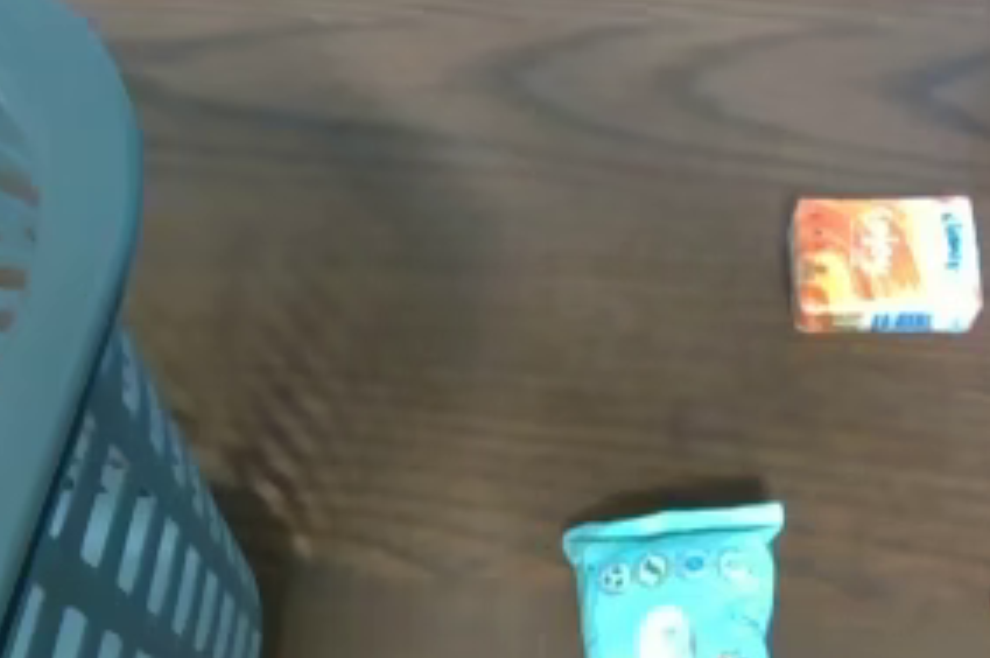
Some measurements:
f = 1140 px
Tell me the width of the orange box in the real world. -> approx. 7.6 centimetres
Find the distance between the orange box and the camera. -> approx. 47.6 centimetres
